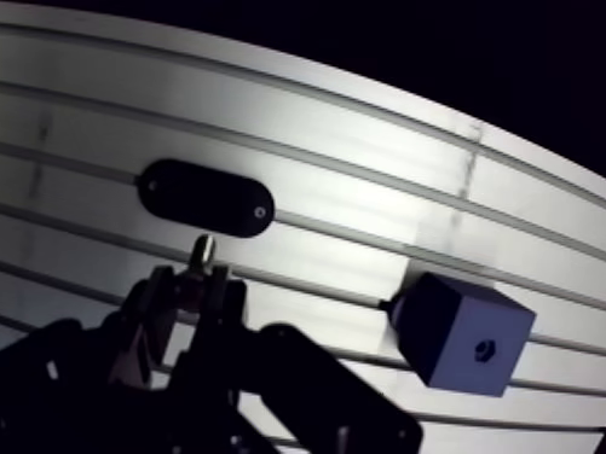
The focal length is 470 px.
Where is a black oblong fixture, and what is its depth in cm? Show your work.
Position in the image: (197, 196)
Edges: (137, 181), (273, 215)
Size in pixels = √((273 − 137)² + (215 − 181)²) = 140 px
Real size ≈ 10.5 cm
Distance = focal length × real size ÷ size in pixels = 470 × 10.5 ÷ 140 = 35.2 cm
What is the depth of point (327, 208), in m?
0.36
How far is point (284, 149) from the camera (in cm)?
35.4
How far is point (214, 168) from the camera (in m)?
0.35
